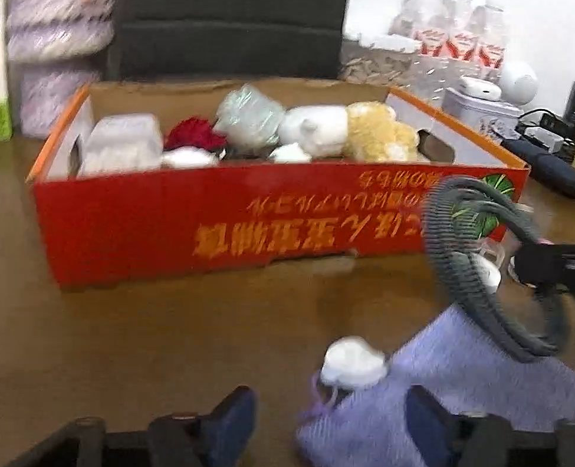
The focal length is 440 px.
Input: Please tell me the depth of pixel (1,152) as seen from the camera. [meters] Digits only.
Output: 0.423
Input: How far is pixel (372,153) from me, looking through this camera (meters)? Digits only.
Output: 0.385
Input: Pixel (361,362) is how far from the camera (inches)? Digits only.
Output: 7.4
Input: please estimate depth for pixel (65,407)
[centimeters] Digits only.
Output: 16.8
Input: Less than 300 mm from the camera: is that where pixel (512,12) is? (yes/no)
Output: no
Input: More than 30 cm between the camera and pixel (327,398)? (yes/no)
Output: no
